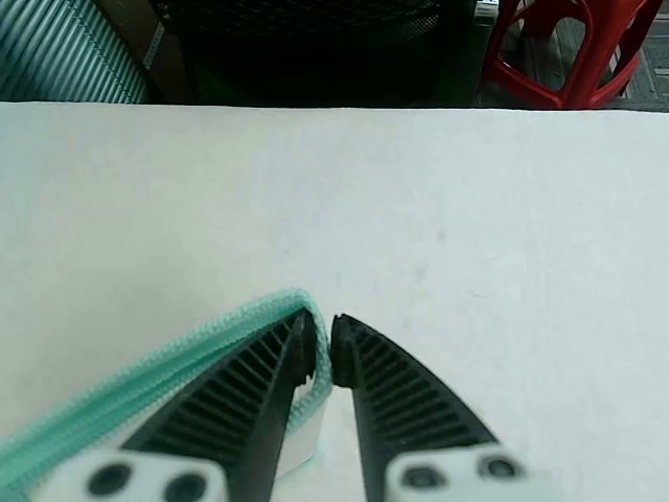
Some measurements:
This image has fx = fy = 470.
> Find the distance between the point at (27, 39) and the camera. Answer in metres.
About 0.877 m
> What distance separates the point at (395, 337) from the point at (116, 55), in metres?
About 1.081 m
> Which one is more in the foreground, the point at (510, 73) or the point at (314, 118)?
The point at (314, 118)
> Find which of the point at (395, 337) and the point at (116, 55) lies farther from the camera.
The point at (116, 55)
